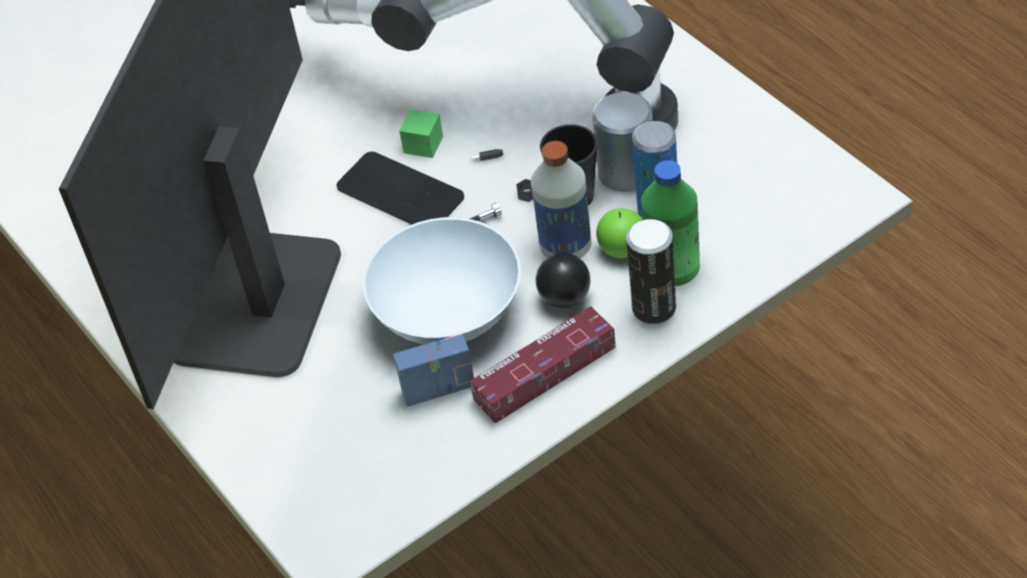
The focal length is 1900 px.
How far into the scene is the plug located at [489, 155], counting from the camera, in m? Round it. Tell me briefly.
Roughly 2.5 metres from the viewpoint.

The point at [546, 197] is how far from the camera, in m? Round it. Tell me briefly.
2.3 metres or so.

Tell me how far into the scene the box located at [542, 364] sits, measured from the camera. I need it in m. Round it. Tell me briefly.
Around 2.2 metres.

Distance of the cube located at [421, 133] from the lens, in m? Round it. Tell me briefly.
Roughly 2.5 metres from the viewpoint.

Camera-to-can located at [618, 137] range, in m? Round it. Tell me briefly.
Estimated at 2.3 metres.

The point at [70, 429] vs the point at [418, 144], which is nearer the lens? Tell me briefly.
Looks like the point at [418, 144].

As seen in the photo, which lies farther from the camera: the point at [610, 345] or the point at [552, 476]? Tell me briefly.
The point at [552, 476] lies farther out.

